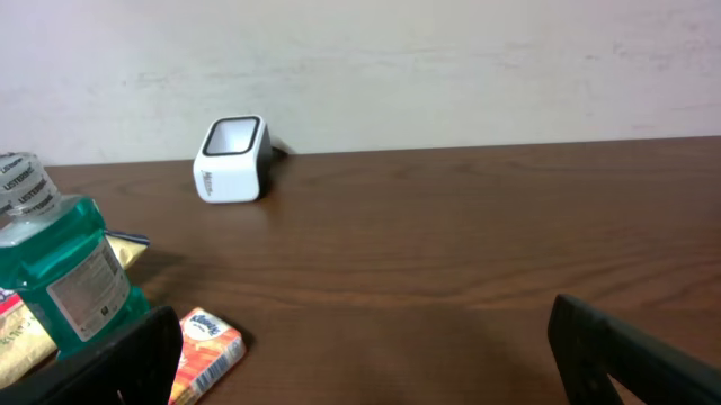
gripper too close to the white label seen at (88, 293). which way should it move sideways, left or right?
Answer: right
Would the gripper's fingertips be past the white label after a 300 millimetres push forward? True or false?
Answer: true
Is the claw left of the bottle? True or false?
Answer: false
